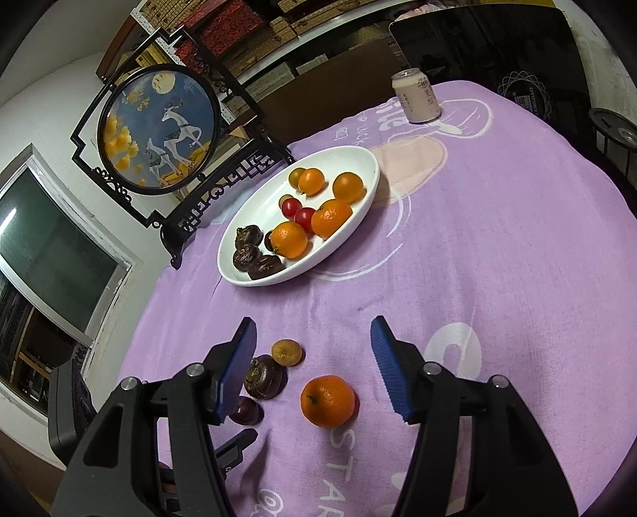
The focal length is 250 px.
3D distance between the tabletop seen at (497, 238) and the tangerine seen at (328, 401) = 17.7 cm
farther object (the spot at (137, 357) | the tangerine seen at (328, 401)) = the spot at (137, 357)
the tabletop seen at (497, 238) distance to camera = 15.8 cm
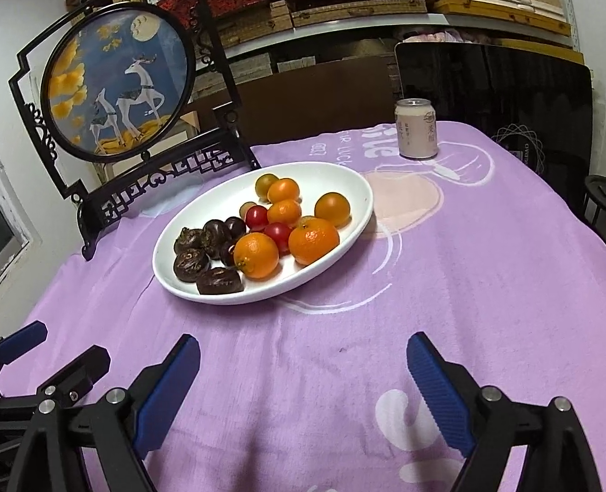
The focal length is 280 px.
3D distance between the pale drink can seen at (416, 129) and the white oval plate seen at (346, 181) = 15.5 cm
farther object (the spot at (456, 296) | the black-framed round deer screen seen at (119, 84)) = the black-framed round deer screen seen at (119, 84)
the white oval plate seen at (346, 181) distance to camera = 33.6 cm
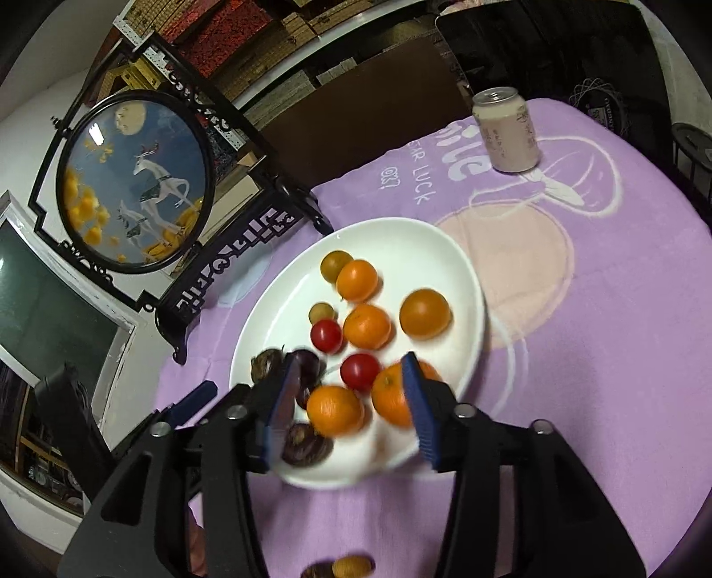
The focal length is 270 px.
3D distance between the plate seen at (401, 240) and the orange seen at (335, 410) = 16.6 cm
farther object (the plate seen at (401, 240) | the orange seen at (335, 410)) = the plate
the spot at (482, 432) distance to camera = 6.5 cm
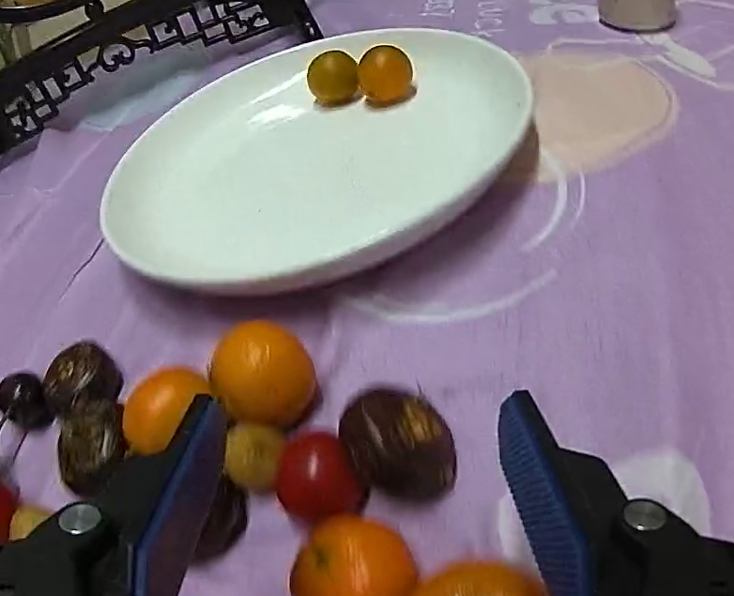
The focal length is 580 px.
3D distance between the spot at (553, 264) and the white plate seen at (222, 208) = 19.1 cm
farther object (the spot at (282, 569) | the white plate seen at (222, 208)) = the white plate seen at (222, 208)
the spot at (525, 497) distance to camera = 10.2 cm
